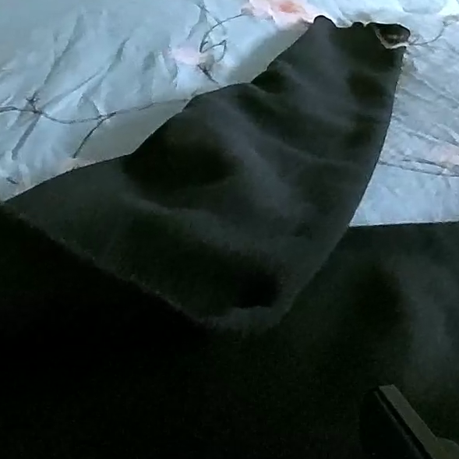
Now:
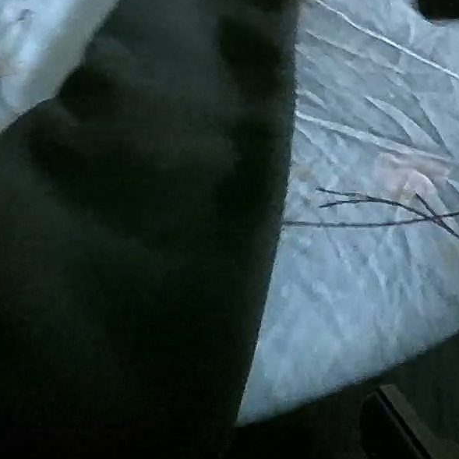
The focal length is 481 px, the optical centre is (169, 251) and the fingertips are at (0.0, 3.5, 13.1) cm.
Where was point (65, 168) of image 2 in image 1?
[258, 112]
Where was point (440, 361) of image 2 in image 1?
out of view
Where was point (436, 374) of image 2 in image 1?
out of view
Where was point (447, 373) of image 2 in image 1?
out of view
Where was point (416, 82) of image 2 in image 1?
out of view
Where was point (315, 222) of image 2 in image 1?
[397, 165]
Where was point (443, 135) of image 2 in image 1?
out of view
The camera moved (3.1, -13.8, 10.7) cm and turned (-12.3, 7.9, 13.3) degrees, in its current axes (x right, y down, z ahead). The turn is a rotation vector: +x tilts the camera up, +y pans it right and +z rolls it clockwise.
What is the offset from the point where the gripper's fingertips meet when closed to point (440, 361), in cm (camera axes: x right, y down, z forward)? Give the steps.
Same point in image 1: out of view, so can't triangulate
Estimated depth ≈ 14.1 cm
Right of the camera ≈ 9.2 cm
Down from the camera ≈ 3.7 cm
Offset = (right, down, depth) − fingertips = (9.2, 3.7, 14.1) − (0.0, 3.5, 13.1) = (9.2, 0.2, 1.0) cm
Would closing now pinch that exact spot? no
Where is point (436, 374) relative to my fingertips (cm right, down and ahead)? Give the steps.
Same point in image 1: out of view, so can't triangulate
Estimated depth ≈ 13.9 cm
Right of the camera ≈ 8.9 cm
Down from the camera ≈ 4.1 cm
Offset = (right, down, depth) − fingertips = (8.9, 4.1, 13.9) − (0.0, 3.5, 13.1) = (8.9, 0.6, 0.8) cm
Would closing now pinch that exact spot? no
